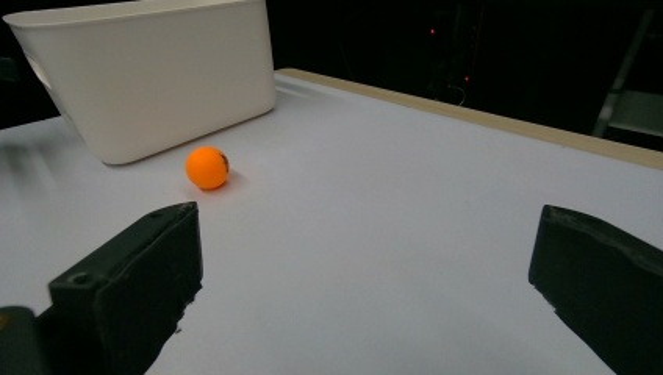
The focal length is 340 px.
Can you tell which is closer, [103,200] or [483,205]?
[483,205]

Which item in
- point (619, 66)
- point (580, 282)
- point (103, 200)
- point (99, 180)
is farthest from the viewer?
point (619, 66)

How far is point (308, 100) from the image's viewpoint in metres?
0.518

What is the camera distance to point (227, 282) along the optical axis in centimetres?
23.1

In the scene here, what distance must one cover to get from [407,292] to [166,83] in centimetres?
33.3

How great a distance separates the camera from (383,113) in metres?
0.459

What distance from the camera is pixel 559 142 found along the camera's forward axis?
0.366 meters

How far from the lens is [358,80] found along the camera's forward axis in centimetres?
150.8

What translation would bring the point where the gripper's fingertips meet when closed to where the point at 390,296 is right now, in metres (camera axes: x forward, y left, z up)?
(0.098, -0.028, -0.061)

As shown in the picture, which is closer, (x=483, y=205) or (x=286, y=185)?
(x=483, y=205)

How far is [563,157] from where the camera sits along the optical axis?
335mm

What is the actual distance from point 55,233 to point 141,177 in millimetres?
94

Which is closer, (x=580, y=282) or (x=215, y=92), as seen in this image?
(x=580, y=282)

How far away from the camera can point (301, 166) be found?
35.6cm

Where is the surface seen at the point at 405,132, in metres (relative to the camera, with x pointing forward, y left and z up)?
(0.407, -0.089, 0.066)

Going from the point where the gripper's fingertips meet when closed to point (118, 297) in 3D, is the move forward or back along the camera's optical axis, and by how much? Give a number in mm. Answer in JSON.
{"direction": "back", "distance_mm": 56}

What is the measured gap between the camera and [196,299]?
0.220 metres

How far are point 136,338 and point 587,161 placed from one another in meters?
0.388

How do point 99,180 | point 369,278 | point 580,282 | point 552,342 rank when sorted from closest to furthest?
point 580,282, point 552,342, point 369,278, point 99,180

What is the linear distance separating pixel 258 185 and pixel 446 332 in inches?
8.37

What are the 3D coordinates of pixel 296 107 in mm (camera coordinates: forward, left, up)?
(501, 51, 118)

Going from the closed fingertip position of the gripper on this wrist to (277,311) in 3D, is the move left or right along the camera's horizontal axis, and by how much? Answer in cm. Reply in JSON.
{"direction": "left", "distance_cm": 4.1}

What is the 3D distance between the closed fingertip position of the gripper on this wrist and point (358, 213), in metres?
0.172

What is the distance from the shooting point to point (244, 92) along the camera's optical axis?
0.446 m

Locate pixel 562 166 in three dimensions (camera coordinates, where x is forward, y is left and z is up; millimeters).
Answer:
(321, -220, 20)

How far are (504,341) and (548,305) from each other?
0.040m

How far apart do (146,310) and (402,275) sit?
18.3 cm
